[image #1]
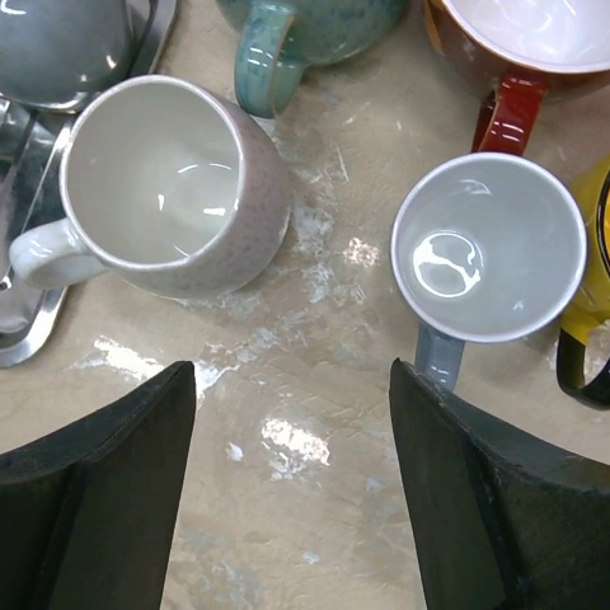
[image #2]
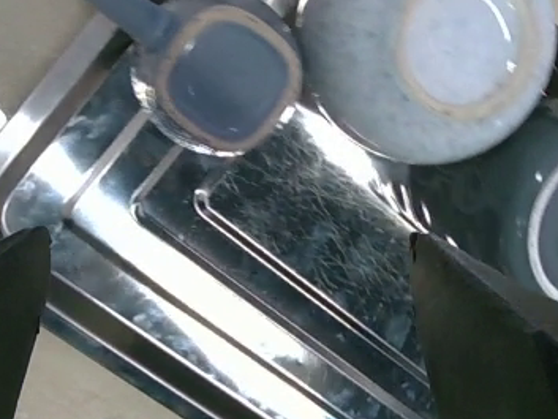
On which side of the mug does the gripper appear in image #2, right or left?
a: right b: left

b: left

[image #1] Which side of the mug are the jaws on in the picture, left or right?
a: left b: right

b: right

